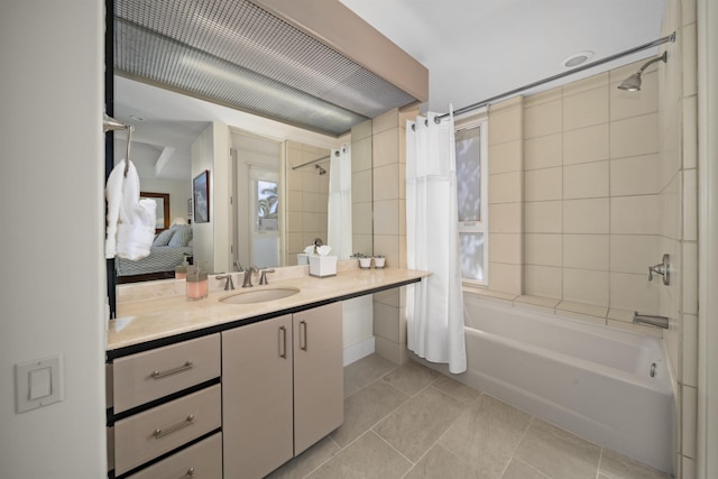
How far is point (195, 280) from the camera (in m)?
1.313
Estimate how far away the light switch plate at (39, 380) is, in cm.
58.9
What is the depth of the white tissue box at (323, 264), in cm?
194.1
